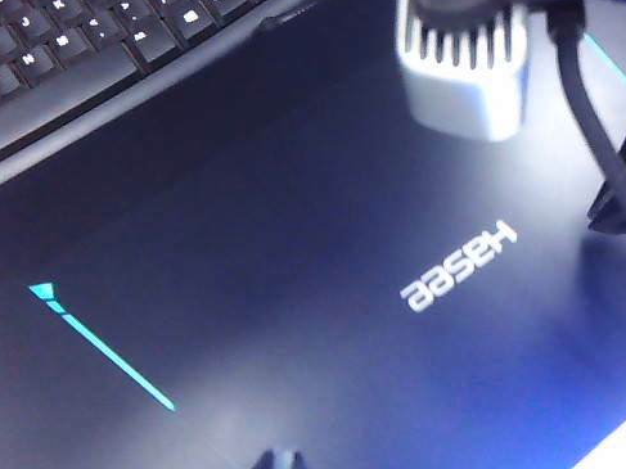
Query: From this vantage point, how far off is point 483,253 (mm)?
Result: Around 250 mm.
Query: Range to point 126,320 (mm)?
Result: About 248 mm from the camera.
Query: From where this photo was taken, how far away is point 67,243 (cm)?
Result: I'd estimate 26.3 cm.
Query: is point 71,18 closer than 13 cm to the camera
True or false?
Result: False.
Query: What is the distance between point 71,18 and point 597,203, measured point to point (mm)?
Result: approx 273 mm
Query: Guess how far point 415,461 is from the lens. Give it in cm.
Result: 22.0 cm.
